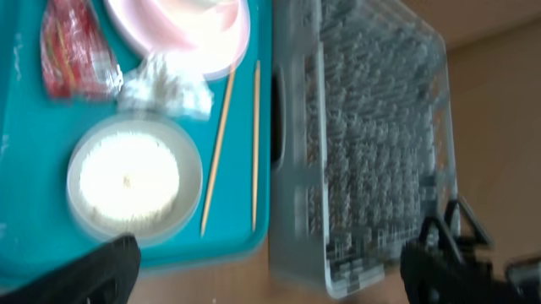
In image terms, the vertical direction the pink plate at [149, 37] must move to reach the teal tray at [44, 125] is down.
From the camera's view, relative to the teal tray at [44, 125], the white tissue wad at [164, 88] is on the right.
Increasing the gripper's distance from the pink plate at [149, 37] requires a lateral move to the right.
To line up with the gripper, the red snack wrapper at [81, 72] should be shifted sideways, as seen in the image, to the right.
